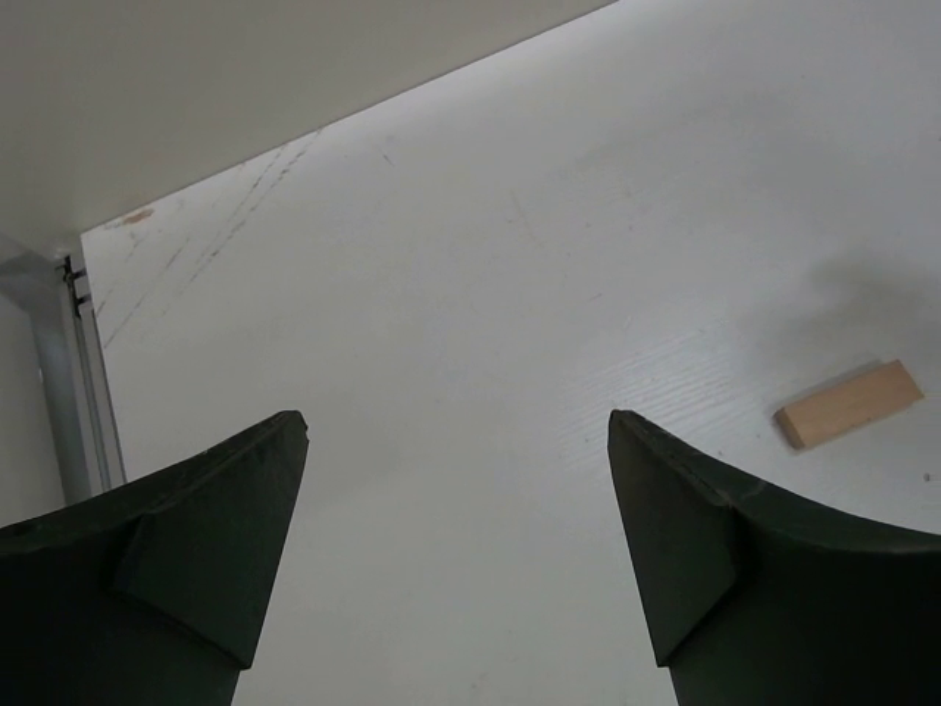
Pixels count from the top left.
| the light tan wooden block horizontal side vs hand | right |
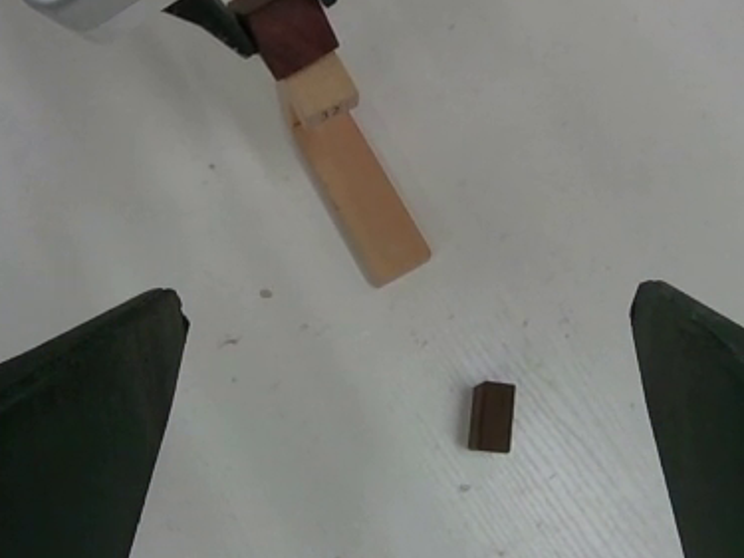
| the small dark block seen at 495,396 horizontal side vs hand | right |
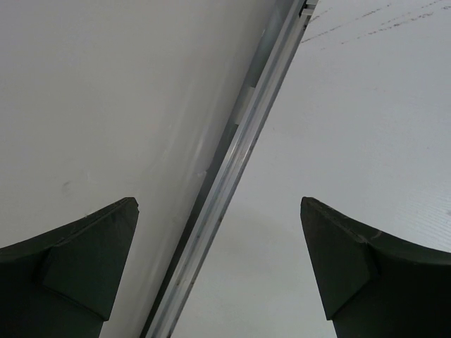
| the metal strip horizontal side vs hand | left |
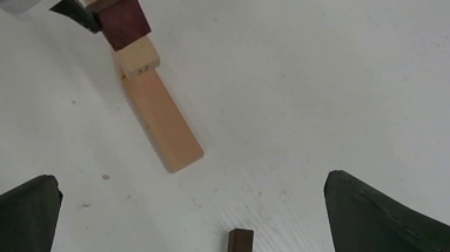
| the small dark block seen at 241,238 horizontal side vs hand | right |
